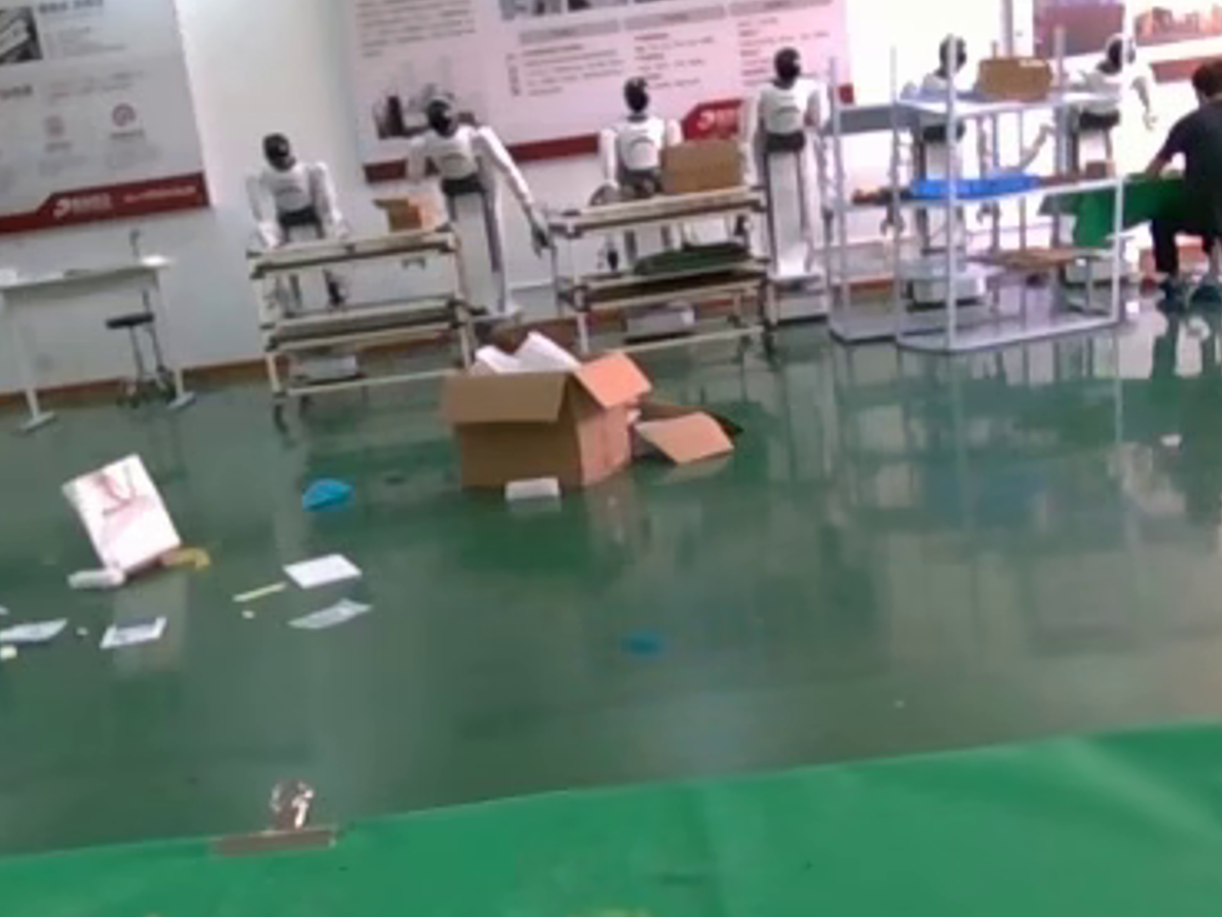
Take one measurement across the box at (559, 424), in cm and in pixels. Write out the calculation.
Physical span ≈ 57.1 cm
Edges: (457, 438), (628, 416)
Span in pixels = √((628 − 457)² + (438 − 416)²) = 172 px
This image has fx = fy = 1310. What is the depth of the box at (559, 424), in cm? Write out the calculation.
Depth = focal length × physical span ÷ span in pixels = 1310 × 57.1 ÷ 172 = 434.9 cm
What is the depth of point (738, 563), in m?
3.543
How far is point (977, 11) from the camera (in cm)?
516.5
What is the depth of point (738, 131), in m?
5.376
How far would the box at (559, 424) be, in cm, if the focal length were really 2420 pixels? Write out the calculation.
Depth = focal length × physical span ÷ span in pixels = 2420 × 57.1 ÷ 172 = 803.4 cm
